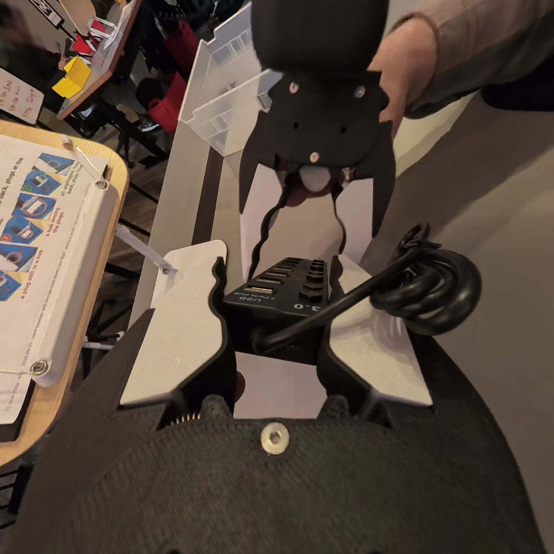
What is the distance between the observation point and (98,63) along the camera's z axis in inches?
70.52

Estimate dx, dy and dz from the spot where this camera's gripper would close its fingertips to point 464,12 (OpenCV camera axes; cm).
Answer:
(13.5, -18.1, 2.6)

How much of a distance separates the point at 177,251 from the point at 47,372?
0.922ft

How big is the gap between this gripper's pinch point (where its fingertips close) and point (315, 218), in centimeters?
20.2

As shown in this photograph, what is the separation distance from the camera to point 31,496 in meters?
0.044

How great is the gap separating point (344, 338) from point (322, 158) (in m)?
0.127

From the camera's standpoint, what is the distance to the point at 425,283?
6.9cm

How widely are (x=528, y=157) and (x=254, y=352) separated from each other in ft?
1.077

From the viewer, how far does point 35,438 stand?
0.193 metres

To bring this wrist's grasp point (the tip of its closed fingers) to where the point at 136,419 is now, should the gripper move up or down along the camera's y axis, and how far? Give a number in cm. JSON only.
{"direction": "down", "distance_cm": 4.5}

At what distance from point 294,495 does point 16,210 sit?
1.142ft

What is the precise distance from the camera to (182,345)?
7.4cm

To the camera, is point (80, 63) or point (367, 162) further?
point (80, 63)

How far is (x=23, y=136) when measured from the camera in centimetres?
26.6

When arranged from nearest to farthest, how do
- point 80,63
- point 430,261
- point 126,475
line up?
point 126,475, point 430,261, point 80,63

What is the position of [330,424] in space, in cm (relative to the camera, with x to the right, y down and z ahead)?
(1.2, 3.3, 5.1)

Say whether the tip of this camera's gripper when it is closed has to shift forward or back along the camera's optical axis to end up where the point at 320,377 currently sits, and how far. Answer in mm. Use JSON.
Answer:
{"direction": "back", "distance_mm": 66}

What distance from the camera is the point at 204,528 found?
0.038 metres

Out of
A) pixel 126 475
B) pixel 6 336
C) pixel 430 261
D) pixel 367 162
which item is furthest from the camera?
pixel 6 336

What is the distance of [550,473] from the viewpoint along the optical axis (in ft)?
0.541

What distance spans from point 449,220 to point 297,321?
25.0cm

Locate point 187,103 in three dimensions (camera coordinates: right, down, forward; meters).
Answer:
(-0.156, -0.305, 0.408)

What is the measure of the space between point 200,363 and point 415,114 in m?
0.297

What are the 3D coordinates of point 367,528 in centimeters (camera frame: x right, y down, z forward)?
(1.5, 4.1, 3.8)

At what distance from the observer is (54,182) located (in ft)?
0.833

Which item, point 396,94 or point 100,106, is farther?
point 100,106
